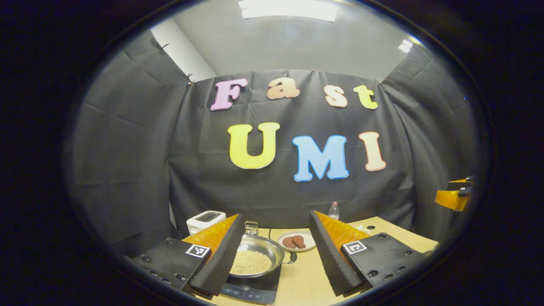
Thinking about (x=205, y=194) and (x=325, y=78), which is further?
(x=325, y=78)

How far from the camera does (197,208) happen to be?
0.817 meters

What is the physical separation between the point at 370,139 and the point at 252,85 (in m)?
1.075

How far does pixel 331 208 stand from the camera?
0.646 metres

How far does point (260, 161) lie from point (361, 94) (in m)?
1.124

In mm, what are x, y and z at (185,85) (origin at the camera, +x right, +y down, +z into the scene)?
(-937, -865, 1053)

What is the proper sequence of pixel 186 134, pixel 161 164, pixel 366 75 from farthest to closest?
1. pixel 366 75
2. pixel 186 134
3. pixel 161 164

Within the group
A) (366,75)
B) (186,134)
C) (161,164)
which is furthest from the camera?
(366,75)

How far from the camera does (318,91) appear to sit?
3.142 feet

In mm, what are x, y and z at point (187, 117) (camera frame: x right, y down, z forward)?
(-724, -365, 953)

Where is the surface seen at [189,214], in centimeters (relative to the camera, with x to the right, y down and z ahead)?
(-63.1, 51.3, 80.1)

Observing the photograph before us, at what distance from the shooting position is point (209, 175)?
837 millimetres

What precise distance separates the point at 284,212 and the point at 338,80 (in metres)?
1.348

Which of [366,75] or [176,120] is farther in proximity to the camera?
[366,75]

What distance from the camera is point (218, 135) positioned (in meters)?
0.897

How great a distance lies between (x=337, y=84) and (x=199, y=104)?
4.129ft

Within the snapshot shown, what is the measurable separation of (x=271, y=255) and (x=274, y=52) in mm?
3082

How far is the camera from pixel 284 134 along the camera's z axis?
34.56 inches

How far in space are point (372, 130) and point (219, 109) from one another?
1.217 metres

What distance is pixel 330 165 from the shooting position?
811 millimetres

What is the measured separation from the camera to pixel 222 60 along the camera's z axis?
6.640ft

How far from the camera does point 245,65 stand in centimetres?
222.9

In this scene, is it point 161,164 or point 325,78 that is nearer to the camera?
point 161,164
